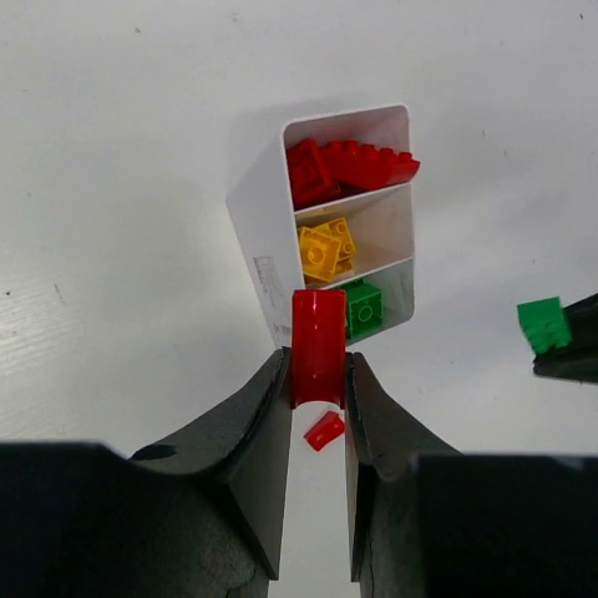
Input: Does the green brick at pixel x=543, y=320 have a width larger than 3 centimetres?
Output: no
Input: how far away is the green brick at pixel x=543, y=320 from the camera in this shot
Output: 19 centimetres
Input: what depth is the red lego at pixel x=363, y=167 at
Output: 32 centimetres
